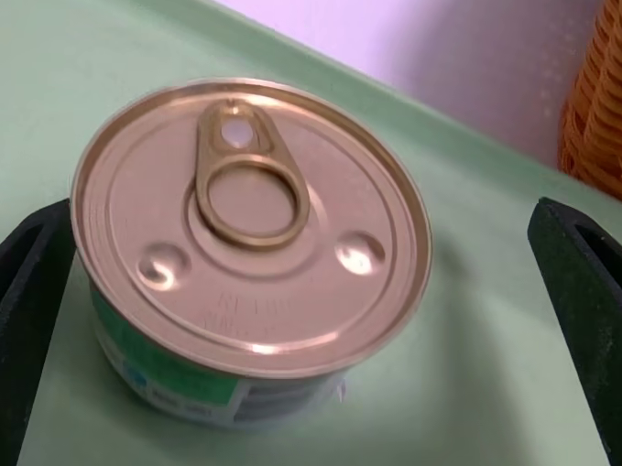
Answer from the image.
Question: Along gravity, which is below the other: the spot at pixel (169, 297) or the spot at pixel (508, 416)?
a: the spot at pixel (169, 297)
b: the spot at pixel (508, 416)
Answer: b

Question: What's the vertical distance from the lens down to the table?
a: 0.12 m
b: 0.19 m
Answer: a

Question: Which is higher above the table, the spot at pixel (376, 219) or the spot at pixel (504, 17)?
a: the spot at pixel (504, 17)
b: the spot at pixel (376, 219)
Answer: b

